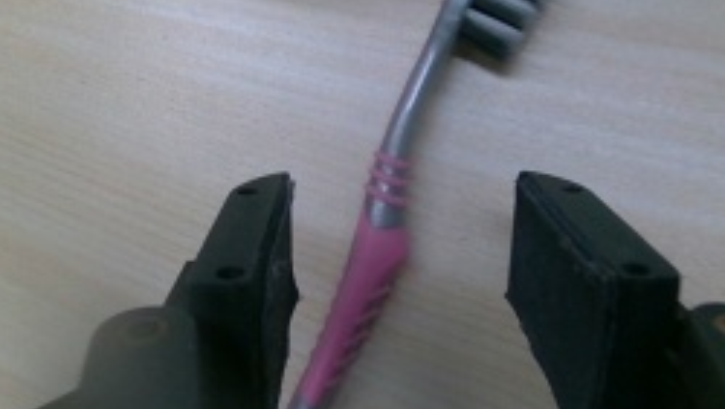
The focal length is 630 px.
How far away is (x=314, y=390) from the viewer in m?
0.124

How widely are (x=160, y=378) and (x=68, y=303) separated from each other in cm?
10.2

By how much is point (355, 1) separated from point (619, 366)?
3.86 inches

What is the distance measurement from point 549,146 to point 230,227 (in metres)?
0.074

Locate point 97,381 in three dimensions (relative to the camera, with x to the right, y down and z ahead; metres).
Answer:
(-0.026, 0.017, 0.061)

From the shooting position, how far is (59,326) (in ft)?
0.491

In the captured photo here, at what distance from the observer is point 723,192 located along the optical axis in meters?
0.123

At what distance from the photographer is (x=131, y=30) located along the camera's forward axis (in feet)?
0.497

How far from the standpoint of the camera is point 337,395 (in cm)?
13.4

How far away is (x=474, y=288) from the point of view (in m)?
0.131

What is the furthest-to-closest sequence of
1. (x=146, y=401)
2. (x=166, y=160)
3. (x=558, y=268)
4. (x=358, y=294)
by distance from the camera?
1. (x=166, y=160)
2. (x=358, y=294)
3. (x=558, y=268)
4. (x=146, y=401)

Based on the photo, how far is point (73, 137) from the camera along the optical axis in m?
0.153

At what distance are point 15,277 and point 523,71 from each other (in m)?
0.129

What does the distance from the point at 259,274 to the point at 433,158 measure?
0.224 ft

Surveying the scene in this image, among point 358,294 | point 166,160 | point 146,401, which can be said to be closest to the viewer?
point 146,401

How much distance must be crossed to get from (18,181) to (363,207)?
0.091 metres

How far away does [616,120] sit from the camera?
127 millimetres

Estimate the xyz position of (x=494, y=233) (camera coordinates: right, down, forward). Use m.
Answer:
(0.027, 0.006, 0.131)

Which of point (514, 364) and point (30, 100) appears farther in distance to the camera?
point (30, 100)

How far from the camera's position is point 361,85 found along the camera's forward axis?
13.9 centimetres

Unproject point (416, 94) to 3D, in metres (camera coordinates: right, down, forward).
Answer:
(0.011, -0.023, 0.130)

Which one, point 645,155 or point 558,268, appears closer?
point 558,268

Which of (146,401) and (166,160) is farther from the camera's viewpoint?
(166,160)
